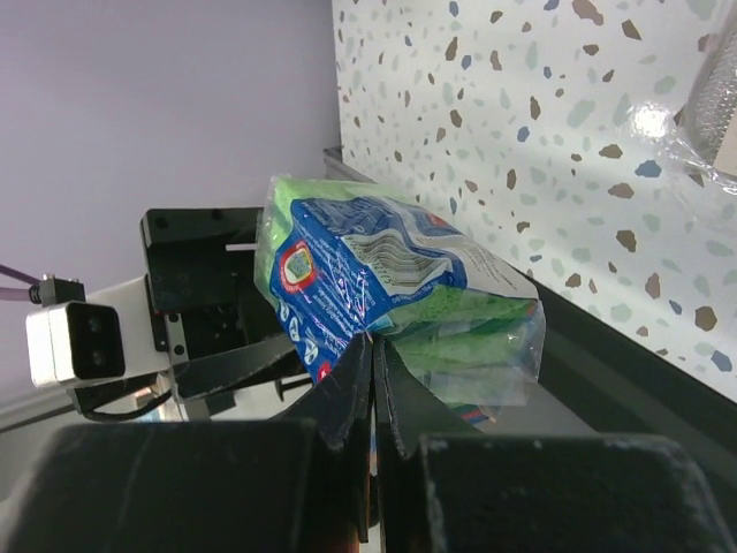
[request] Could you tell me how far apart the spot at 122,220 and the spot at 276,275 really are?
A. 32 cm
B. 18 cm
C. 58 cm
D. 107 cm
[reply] C
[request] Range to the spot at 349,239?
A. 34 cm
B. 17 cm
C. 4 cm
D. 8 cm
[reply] B
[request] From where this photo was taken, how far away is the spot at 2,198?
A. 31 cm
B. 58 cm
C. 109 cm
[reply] B
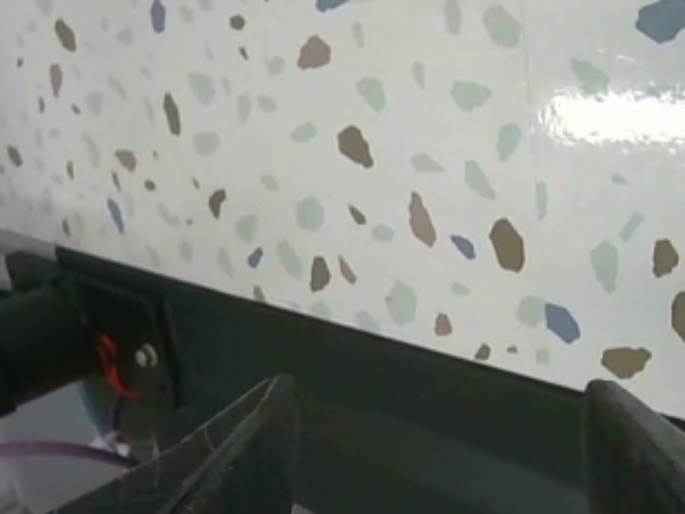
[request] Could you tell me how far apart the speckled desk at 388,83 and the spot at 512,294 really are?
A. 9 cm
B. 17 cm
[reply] A
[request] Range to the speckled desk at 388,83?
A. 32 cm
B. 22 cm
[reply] A
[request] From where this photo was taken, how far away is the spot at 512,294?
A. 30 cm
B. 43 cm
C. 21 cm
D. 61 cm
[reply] A
